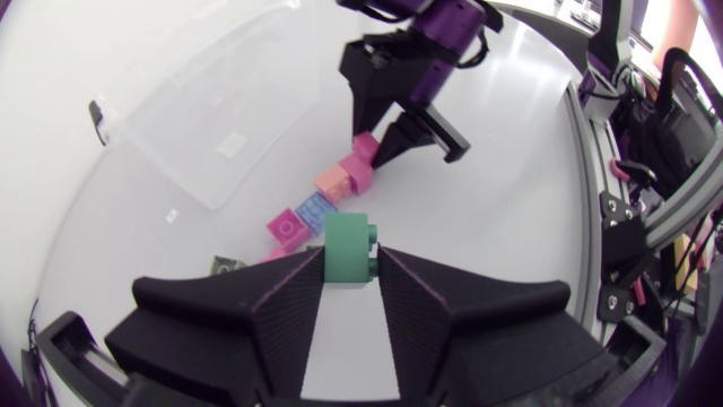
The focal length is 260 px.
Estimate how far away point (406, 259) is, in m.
0.081
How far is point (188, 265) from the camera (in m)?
0.244
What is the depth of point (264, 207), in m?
0.278
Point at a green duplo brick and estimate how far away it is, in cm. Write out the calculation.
Pixel: (350, 267)
Edges: (325, 247), (371, 247)
Apparent size = 371 - 325 = 46 px
True size ≈ 1.9 cm
Depth = focal length · true size / apparent size = 260 · 1.9 / 46 = 10.7 cm
